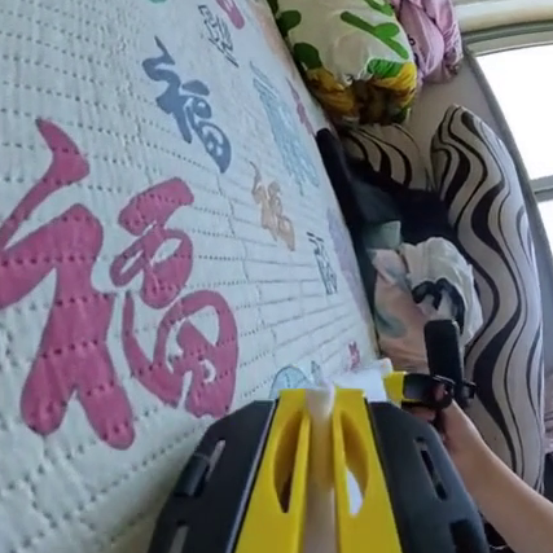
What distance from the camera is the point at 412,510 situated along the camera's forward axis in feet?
0.205

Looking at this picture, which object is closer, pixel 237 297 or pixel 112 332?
pixel 112 332

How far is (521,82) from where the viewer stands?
1.390 metres

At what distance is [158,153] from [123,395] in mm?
122

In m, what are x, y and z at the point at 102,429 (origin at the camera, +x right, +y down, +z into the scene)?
(-0.055, 0.044, 0.099)

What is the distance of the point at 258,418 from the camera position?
0.100m

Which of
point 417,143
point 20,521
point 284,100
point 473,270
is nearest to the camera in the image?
point 20,521

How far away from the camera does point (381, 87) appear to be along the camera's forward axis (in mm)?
969

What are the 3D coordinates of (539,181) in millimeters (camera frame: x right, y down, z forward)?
(1076, -475, 1298)

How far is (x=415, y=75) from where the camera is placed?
3.026 ft

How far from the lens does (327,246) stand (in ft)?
1.440

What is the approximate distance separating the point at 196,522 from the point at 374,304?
0.570 m

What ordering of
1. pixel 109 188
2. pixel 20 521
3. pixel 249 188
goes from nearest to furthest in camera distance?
pixel 20 521 → pixel 109 188 → pixel 249 188

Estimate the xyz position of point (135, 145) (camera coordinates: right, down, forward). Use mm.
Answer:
(-66, -64, 165)

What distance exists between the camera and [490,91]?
120.3 cm

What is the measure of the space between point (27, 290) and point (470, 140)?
1050 mm

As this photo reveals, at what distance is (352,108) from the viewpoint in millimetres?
1011

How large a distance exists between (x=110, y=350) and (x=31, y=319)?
3.0 centimetres

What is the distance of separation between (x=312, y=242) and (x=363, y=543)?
0.345 m

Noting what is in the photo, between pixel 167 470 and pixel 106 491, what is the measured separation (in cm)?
2.8

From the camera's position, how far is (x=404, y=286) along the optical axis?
61.8 cm

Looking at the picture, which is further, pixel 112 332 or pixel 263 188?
pixel 263 188

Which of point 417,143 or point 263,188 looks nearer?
point 263,188
